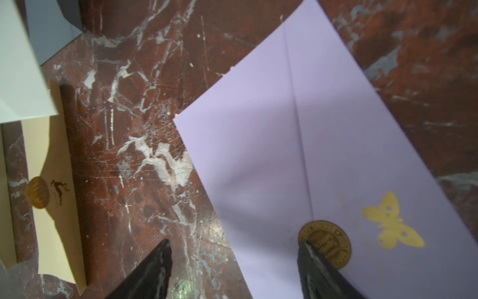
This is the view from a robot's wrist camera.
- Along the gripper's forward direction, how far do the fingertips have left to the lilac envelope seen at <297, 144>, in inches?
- 0.9 in
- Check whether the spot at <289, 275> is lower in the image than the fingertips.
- Yep
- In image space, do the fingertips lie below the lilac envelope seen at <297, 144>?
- Yep
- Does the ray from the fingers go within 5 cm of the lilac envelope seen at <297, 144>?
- Nope
